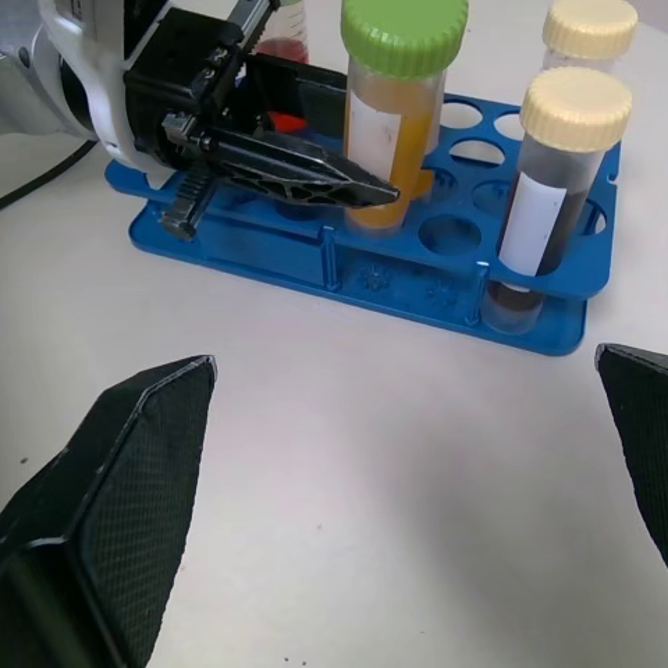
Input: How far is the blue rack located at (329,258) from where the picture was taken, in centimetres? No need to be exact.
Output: 25cm
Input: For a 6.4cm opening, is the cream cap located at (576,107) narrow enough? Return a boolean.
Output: True
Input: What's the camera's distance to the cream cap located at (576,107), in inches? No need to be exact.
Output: 7in
